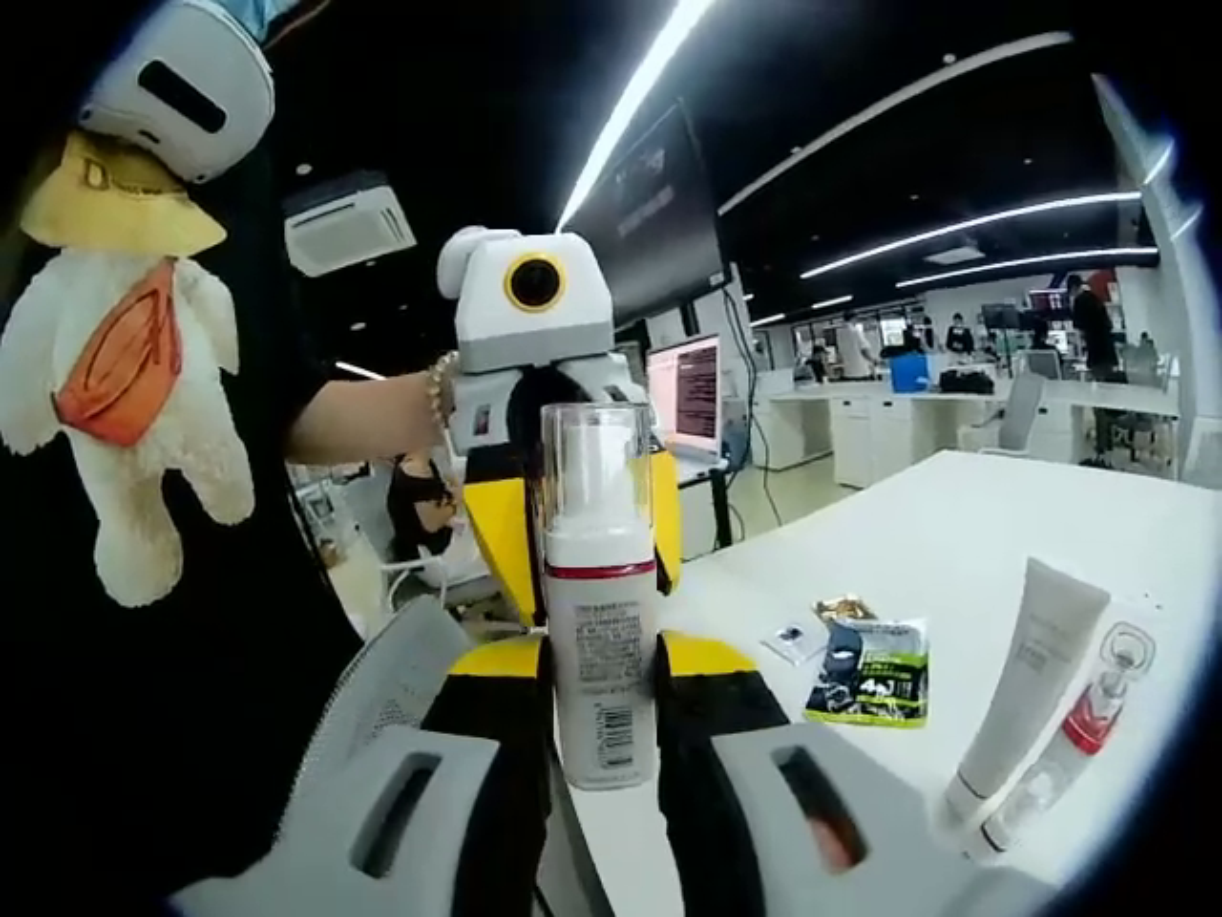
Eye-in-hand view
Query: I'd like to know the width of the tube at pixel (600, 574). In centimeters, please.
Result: That'd be about 2.9 cm.
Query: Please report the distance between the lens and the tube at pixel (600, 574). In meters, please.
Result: 0.098 m or so.
